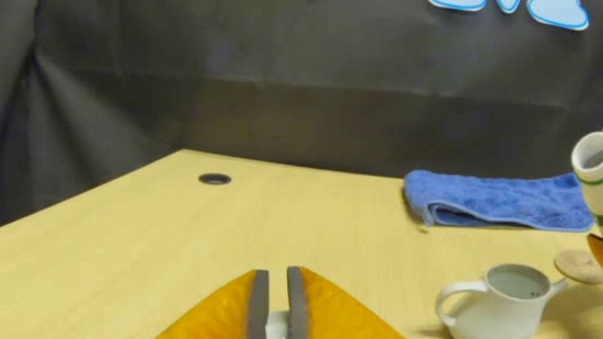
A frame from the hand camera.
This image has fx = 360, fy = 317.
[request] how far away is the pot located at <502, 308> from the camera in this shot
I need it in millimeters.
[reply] 219 millimeters
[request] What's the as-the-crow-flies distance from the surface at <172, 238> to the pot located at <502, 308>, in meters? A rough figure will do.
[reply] 0.36 meters
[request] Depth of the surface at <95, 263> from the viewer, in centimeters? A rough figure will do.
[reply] 32 centimeters
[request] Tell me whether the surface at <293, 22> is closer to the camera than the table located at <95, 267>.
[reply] no
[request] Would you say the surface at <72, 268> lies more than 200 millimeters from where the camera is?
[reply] yes
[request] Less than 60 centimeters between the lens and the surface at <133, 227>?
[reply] yes
